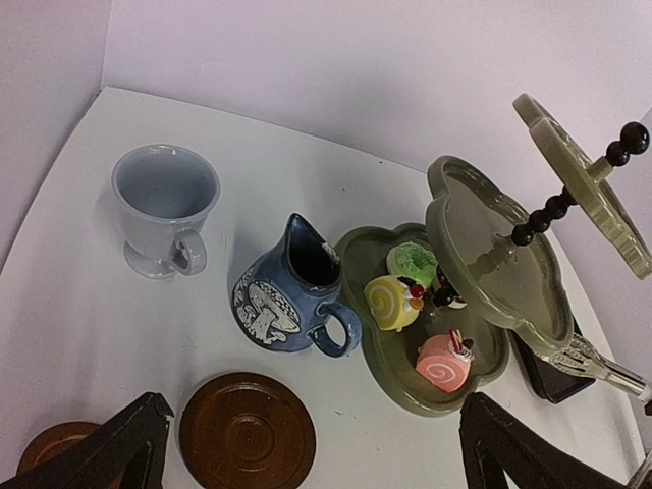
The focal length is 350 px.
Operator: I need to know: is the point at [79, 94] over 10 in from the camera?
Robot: yes
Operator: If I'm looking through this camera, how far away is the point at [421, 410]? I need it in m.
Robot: Approximately 0.315 m.
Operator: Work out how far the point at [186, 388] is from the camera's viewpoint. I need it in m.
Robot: The point at [186, 388] sits about 0.250 m away.
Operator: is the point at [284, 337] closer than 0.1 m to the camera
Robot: no
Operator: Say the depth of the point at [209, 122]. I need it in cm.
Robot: 47.7 cm or so.
